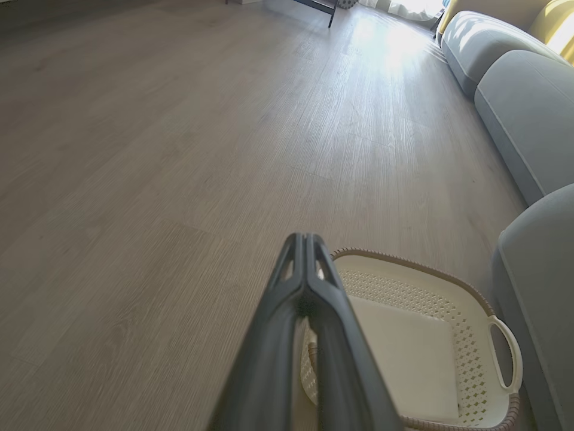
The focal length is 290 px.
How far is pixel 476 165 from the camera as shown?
3.590 ft

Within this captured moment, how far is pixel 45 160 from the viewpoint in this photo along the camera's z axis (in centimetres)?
69.3

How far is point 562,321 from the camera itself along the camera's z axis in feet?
1.39

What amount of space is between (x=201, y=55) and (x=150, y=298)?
1.10 m

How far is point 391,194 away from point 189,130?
62.6 cm

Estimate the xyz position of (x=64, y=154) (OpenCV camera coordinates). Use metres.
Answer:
(-0.526, -0.145, 0.717)

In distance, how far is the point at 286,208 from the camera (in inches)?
28.67

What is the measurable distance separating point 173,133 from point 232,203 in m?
0.32

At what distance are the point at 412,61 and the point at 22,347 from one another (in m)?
2.33

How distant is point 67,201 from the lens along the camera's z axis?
0.63m

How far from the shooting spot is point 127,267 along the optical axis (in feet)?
1.82

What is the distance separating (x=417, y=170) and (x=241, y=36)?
3.881 feet

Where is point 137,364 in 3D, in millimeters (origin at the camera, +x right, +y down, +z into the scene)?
(-221, 221, 453)

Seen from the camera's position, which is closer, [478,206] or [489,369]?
[489,369]

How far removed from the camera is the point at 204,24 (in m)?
1.53

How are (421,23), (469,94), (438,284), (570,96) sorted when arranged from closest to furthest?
(438,284)
(570,96)
(469,94)
(421,23)

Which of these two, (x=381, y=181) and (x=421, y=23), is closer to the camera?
(x=381, y=181)

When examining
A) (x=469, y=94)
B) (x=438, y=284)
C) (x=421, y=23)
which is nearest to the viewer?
(x=438, y=284)

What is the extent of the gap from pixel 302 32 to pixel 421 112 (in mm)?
997

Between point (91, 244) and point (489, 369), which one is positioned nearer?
point (489, 369)

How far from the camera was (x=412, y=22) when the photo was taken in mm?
3116

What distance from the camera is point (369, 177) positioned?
0.89 m

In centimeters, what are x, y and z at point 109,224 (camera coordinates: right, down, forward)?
(-35.3, 1.8, 60.9)
